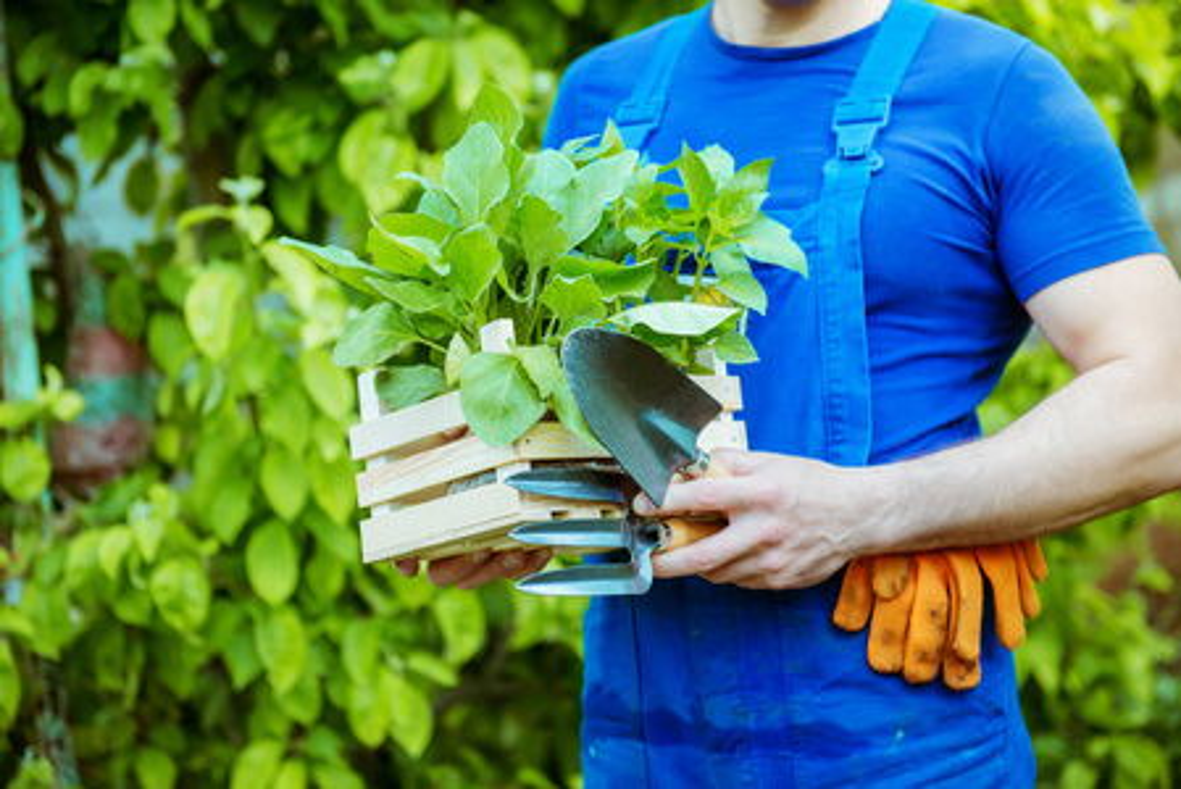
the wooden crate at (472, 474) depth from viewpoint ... 1.4 metres
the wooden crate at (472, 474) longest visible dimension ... 0.3 metres
